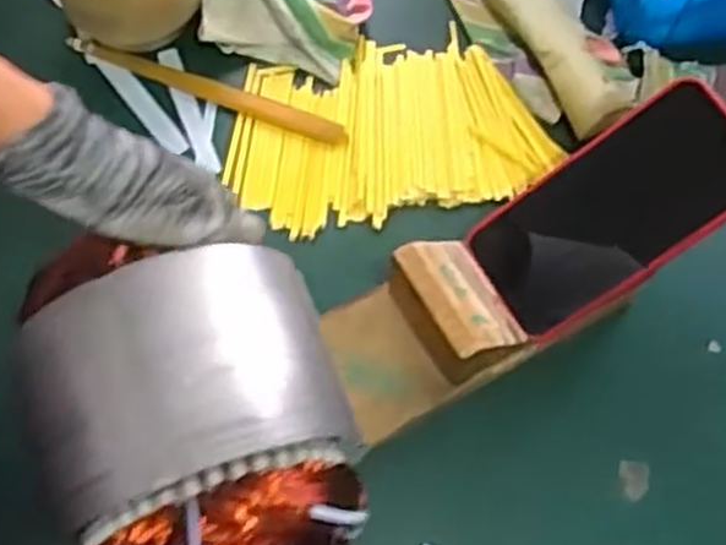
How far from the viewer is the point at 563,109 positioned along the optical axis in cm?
65.1

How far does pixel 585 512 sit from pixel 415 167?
23.3cm

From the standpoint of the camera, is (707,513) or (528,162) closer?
(707,513)

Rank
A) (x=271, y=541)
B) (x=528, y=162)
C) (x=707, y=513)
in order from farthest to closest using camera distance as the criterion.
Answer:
(x=528, y=162) → (x=707, y=513) → (x=271, y=541)

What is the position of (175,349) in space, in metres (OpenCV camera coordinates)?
(-0.082, 0.033, 0.411)

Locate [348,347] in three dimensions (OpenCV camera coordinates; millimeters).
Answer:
(-10, 43, 570)

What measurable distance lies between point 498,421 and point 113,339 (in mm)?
250

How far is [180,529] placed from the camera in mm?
410

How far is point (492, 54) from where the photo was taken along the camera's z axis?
2.205ft

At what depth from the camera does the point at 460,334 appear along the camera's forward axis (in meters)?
0.525

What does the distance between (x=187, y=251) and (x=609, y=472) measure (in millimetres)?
284

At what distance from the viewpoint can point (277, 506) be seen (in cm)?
40.5

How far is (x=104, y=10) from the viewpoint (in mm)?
590

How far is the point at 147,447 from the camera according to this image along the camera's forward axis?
402mm

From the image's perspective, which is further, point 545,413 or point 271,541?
point 545,413

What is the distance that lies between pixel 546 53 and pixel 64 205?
36.5cm

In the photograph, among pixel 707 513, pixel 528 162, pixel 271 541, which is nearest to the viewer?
pixel 271 541

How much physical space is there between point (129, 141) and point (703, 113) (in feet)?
1.310

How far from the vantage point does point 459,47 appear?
2.219 feet

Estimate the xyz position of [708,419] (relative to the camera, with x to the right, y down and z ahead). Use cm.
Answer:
(20.1, 8.5, 58.4)

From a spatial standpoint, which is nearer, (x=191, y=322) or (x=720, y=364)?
(x=191, y=322)

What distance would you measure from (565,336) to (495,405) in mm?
58

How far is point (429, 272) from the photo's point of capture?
53.9 centimetres
